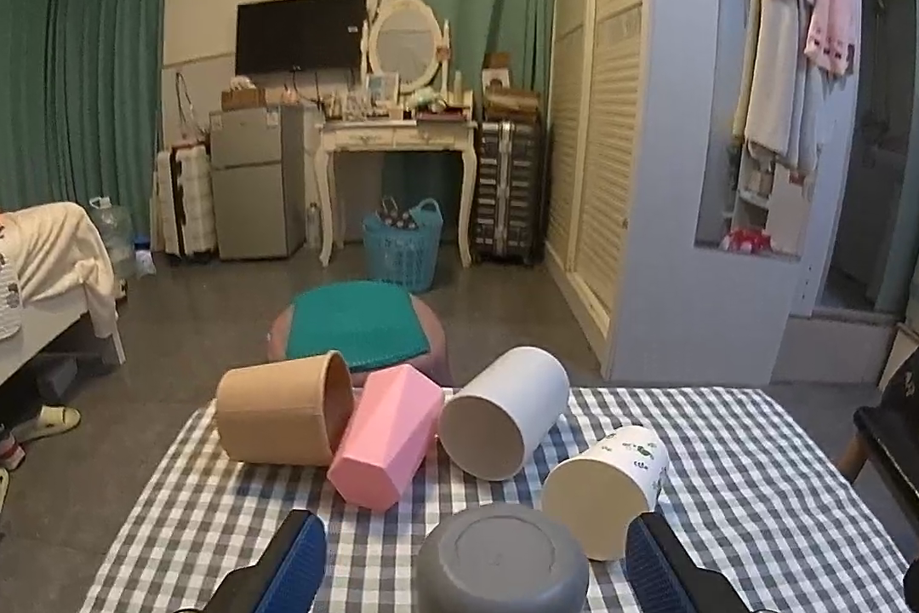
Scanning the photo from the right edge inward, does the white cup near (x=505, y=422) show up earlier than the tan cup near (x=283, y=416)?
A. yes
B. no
A.

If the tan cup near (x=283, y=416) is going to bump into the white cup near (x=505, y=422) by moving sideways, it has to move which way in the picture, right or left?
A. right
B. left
A.

